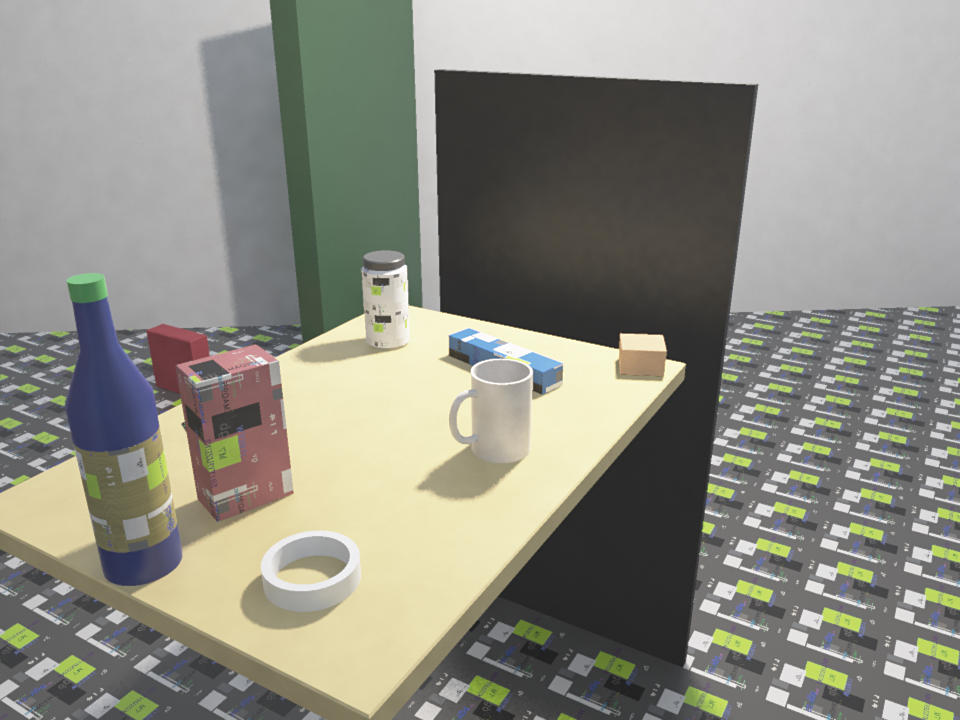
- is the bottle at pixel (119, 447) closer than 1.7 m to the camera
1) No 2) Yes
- 2)
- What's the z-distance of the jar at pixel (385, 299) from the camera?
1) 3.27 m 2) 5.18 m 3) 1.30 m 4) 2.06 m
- 3)
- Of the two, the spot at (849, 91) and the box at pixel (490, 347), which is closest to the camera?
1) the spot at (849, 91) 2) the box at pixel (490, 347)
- 2)
